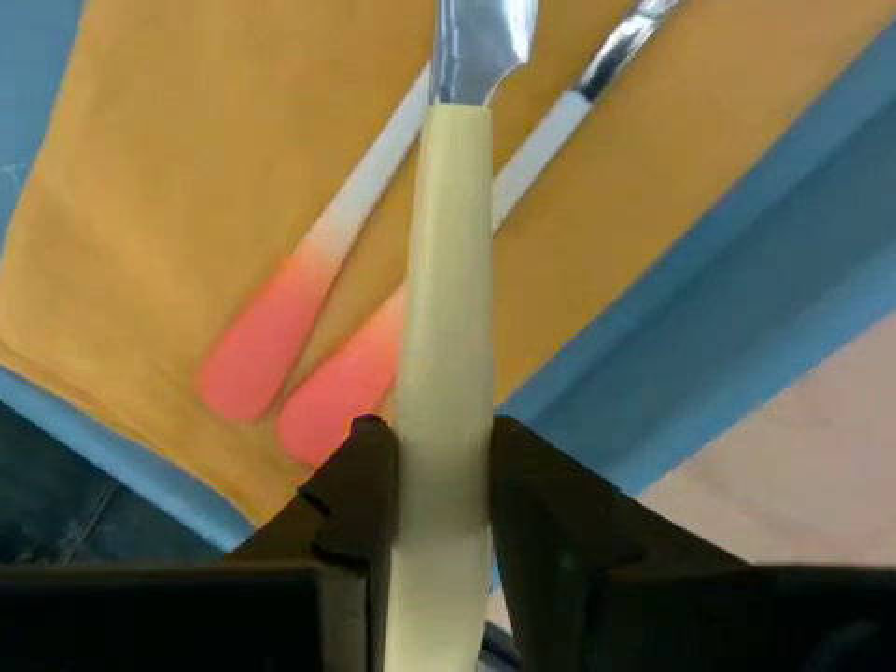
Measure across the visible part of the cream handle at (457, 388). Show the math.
Real size ≈ 1.5 cm
Edges: (398, 387), (491, 390)
Size in pixels = √((491 - 398)² + (390 - 387)²) = 93 px
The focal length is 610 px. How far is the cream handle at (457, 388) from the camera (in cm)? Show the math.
Distance = focal length × real size / size in pixels = 610 × 1.5 / 93 = 9.8 cm
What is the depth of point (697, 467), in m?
0.15
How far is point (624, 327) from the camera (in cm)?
13.5
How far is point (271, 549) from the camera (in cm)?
6.1
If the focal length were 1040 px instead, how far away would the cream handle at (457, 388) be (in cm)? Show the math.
Distance = focal length × real size / size in pixels = 1040 × 1.5 / 93 = 16.8 cm
